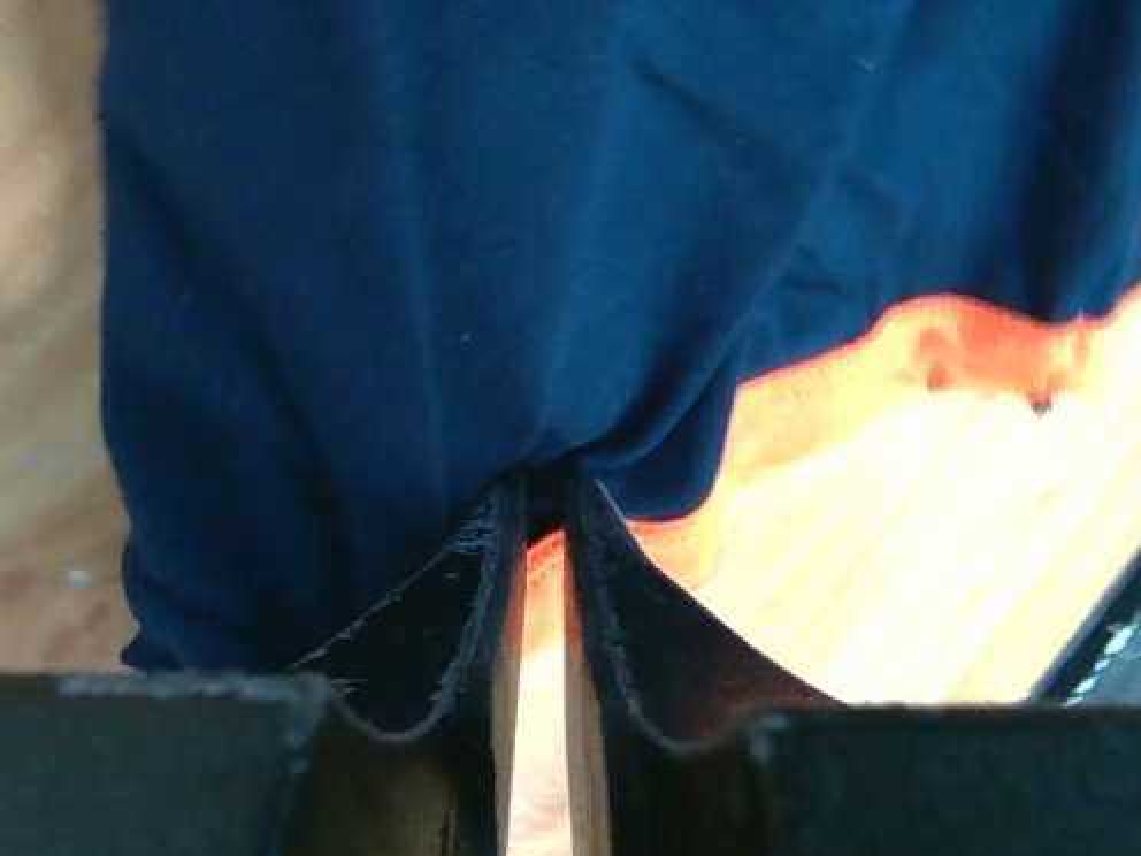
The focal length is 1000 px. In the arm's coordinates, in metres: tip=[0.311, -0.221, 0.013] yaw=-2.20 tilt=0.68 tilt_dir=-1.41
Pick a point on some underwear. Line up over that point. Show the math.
Underwear: at (631, 120)
Going straight down, the gripper lands at: (524, 477)
Error right in the picture: about 0.012 m
Error up in the picture: about 0.055 m
Picture right, in the arm's axes = (cos(yaw), sin(yaw)) = (cos(-2.20), sin(-2.20)) = (-0.589, -0.808)
Picture up, in the arm's axes = (-sin(yaw), cos(yaw)) = (0.808, -0.589)
Move = error right * picture right + error up * picture up = 0.012 * (-0.589, -0.808) + 0.055 * (0.808, -0.589) = (0.037, -0.042) m
New position = tip + move = (0.311, -0.221) + (0.037, -0.042) = (0.348, -0.263) m
Distance to move = sqrt(0.037^2 + (-0.042)^2) = 0.056 m
Lined up before the move (within 0.02 m)? 0.056 >= 0.02, so no
